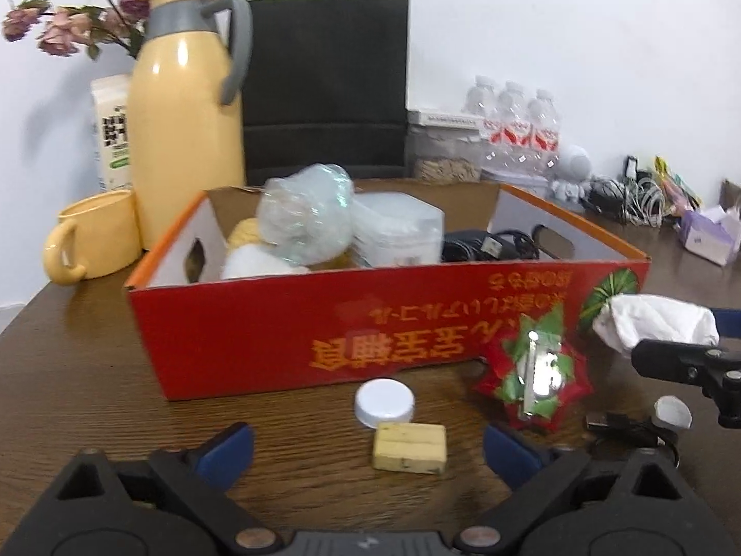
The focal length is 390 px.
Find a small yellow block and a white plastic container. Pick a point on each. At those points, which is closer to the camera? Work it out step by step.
Small yellow block: at (413, 448), depth: about 16.3 cm
White plastic container: at (398, 230), depth: about 21.4 cm
Depths: 16.3 < 21.4
Closer: small yellow block
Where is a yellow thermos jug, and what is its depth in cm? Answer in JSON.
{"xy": [184, 125], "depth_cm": 32.3}
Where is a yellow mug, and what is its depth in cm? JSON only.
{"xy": [98, 234], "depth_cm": 32.2}
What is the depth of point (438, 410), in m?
0.20
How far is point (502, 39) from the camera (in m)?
0.52
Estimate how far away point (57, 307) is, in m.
0.29
